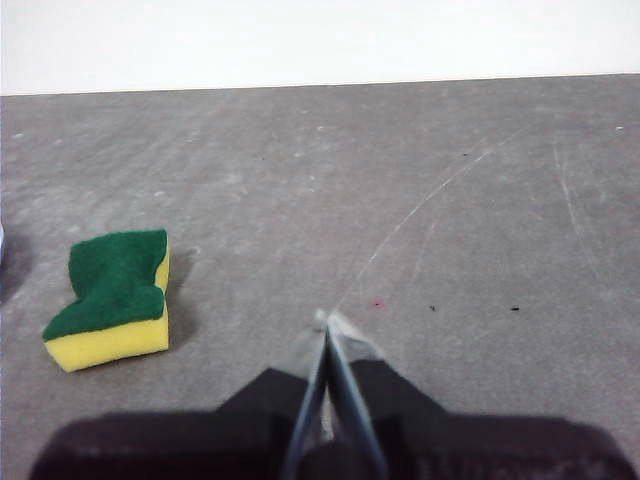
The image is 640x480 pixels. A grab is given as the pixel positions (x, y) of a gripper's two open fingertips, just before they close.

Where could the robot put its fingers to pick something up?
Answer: [[63, 303], [180, 283]]

